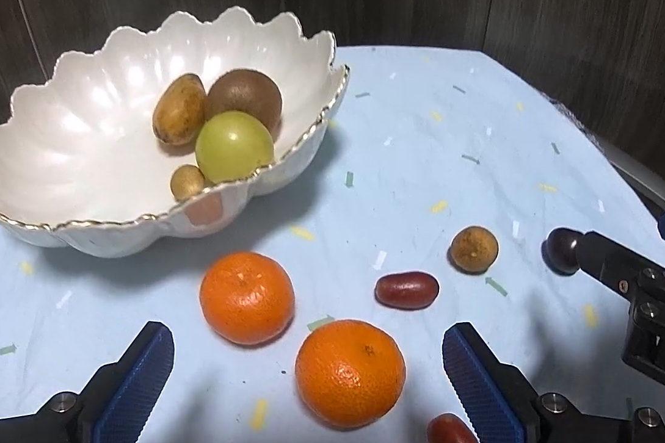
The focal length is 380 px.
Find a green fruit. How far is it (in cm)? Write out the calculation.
Pixel: (235, 143)
Endpoints: (198, 166), (264, 126)
Apparent size = √((264 − 198)² + (166 − 126)²) = 77 px
Physical size ≈ 4.6 cm
Distance = focal length × physical size / apparent size = 380 × 4.6 / 77 = 22.7 cm
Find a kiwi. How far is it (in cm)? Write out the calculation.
Pixel: (248, 91)
Endpoints: (209, 90), (282, 105)
Apparent size = √((282 − 209)² + (105 − 90)²) = 75 px
Physical size ≈ 5.2 cm
Distance = focal length × physical size / apparent size = 380 × 5.2 / 75 = 26.3 cm
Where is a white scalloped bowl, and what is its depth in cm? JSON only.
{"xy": [79, 171], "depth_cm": 26.2}
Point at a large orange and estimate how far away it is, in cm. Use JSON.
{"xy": [350, 369], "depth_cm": 13.6}
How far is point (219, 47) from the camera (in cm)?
32.8
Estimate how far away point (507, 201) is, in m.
0.236
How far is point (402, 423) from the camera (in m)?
0.150
